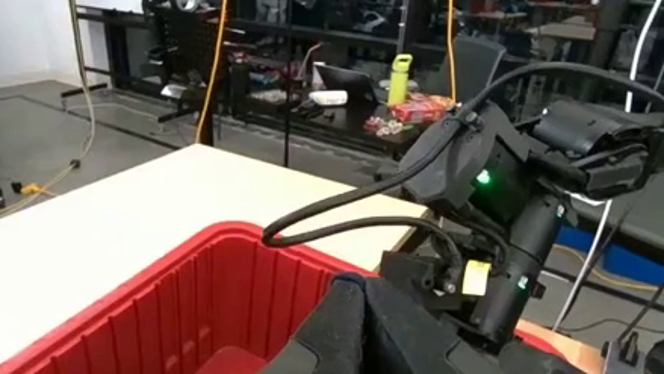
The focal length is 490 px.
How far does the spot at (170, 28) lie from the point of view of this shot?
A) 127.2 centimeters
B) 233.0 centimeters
B
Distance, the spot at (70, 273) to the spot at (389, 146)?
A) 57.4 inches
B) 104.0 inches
A
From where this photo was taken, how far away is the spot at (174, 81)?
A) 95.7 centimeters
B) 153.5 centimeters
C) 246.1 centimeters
C
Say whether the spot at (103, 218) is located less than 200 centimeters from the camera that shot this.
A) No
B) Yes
B
